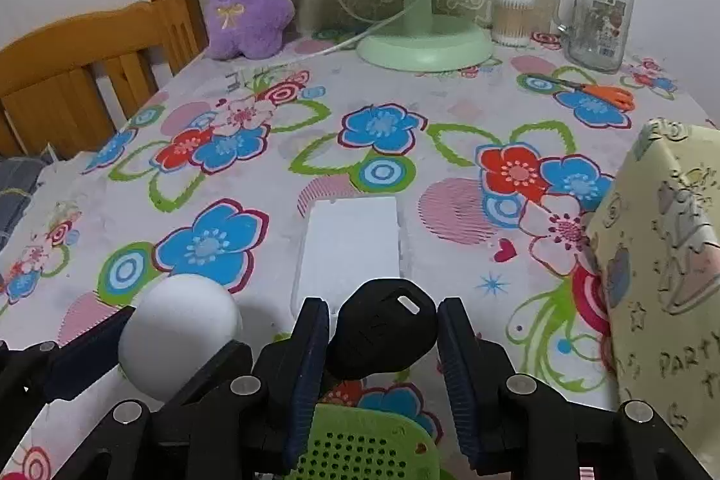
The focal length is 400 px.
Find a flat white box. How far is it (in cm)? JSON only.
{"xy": [350, 252], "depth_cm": 20.4}
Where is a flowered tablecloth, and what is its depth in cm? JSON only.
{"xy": [62, 219], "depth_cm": 28.3}
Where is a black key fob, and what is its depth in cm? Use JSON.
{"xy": [385, 336], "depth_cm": 11.3}
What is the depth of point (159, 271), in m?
0.237
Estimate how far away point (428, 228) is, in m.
0.252
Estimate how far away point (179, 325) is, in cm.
12.7
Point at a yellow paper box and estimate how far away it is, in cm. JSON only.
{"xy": [694, 283], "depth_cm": 10.7}
